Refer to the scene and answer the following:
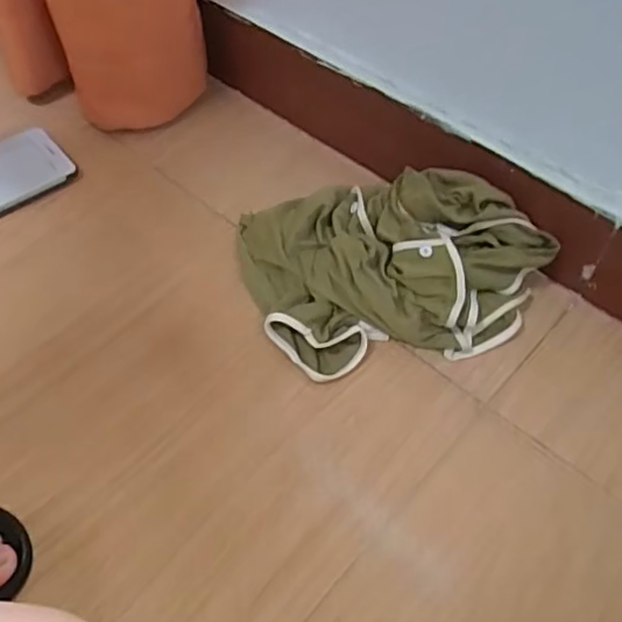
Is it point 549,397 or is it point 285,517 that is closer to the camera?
point 285,517

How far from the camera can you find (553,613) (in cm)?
49.3

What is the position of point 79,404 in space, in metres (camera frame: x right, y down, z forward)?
(-0.217, 0.088, 0.613)

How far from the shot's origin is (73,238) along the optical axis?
734mm

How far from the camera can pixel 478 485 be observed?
55.3 cm

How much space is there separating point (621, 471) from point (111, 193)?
607 mm

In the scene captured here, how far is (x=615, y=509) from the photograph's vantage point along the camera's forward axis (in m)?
0.542

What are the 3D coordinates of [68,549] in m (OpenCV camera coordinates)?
(-0.193, 0.190, 0.519)

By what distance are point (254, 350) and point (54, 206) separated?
315 millimetres

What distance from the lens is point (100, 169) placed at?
0.790m

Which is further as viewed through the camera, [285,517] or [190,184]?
[190,184]

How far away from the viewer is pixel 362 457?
0.570 meters

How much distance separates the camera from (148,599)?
501mm

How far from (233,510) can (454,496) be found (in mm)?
186

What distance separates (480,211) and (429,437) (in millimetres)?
229

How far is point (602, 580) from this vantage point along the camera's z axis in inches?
19.92

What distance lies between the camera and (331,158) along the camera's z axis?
80.1 cm

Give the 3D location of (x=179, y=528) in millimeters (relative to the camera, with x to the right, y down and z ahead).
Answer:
(-107, 178, 534)

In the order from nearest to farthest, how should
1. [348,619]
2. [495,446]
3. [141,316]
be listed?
[348,619], [495,446], [141,316]

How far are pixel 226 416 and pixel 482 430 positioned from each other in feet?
0.760

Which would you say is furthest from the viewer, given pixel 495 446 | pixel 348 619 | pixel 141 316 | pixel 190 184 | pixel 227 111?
pixel 227 111

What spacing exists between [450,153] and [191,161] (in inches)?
12.23

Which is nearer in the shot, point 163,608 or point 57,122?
point 163,608
